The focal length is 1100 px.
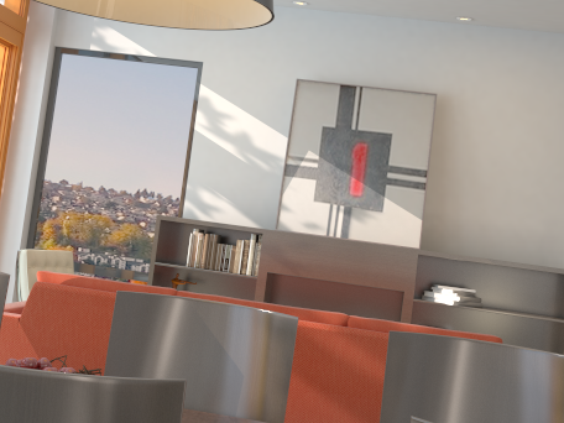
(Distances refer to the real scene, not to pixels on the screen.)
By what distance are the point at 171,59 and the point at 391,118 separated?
6.75ft

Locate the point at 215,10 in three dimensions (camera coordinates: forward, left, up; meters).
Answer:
(2.43, 0.15, 0.45)

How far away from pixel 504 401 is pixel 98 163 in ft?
24.5

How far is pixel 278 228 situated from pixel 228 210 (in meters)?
0.62

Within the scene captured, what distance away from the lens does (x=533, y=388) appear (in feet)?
9.23

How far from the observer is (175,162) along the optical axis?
32.3ft

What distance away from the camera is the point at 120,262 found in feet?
32.4

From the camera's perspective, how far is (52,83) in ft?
32.6

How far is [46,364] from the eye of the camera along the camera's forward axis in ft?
7.22

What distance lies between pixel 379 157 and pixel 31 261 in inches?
135

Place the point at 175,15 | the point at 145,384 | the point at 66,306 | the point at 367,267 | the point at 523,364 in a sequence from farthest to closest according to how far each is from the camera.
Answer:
the point at 367,267, the point at 66,306, the point at 523,364, the point at 175,15, the point at 145,384

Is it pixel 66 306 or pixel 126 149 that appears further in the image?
pixel 126 149

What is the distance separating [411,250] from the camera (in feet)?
29.2

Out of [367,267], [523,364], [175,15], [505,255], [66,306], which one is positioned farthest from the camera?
[505,255]

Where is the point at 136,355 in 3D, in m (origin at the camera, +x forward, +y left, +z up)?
(2.87, 0.38, -0.37)

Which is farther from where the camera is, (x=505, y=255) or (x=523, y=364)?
(x=505, y=255)

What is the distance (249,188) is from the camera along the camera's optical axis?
9.70 meters

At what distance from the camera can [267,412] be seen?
2.81 metres

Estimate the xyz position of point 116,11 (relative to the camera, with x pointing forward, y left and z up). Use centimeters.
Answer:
(246, 38, 46)

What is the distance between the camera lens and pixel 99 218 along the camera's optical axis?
990cm

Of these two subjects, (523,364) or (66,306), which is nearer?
(523,364)

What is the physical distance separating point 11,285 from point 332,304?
292cm

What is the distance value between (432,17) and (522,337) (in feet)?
9.09
